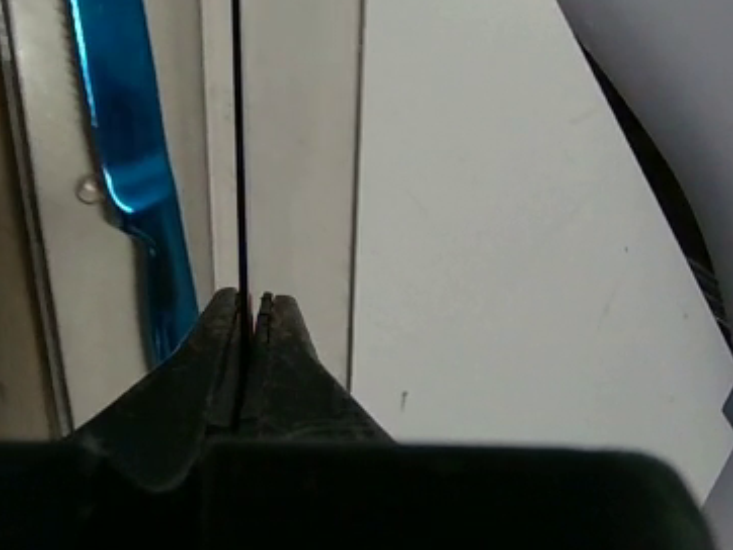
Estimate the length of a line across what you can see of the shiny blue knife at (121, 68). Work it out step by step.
Physical size: about 1.9 cm
Edge pixels: (81, 76), (153, 63)
Size in the image = sqrt((153 - 81)^2 + (76 - 63)^2) = 73 px
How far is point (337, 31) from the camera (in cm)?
24.8
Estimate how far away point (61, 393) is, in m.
0.223
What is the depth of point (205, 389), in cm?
9.5
